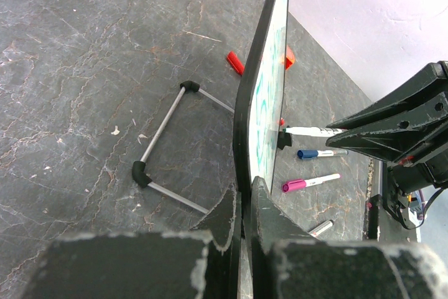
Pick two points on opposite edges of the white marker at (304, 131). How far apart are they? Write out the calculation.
Actual size ~ 6.3 cm
Edges: (283, 130), (339, 133)
Size in pixels = sqrt((339 - 283)**2 + (133 - 130)**2) = 56 px
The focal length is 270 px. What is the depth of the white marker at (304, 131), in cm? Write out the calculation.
Distance from the camera = focal length * actual size / size in pixels = 270 * 6.3 / 56 = 30.4 cm
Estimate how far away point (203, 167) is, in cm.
29.9
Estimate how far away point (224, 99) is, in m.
0.373
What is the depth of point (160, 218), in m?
0.244
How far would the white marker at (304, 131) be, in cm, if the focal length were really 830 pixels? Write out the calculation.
Distance from the camera = focal length * actual size / size in pixels = 830 * 6.3 / 56 = 93.4 cm
